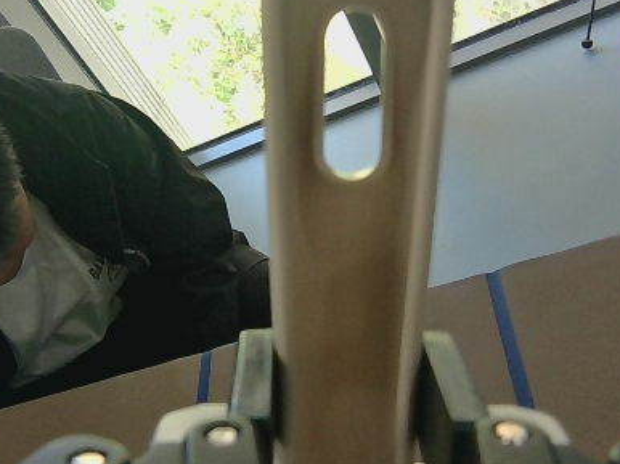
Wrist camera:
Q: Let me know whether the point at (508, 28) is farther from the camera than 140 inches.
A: No.
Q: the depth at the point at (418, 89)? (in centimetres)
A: 11.9 centimetres.
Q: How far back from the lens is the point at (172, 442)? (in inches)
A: 4.5 inches.
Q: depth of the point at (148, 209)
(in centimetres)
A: 85.1 centimetres.
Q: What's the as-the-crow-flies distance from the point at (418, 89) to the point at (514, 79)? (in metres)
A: 2.118 metres.
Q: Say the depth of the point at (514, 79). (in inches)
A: 83.4 inches.
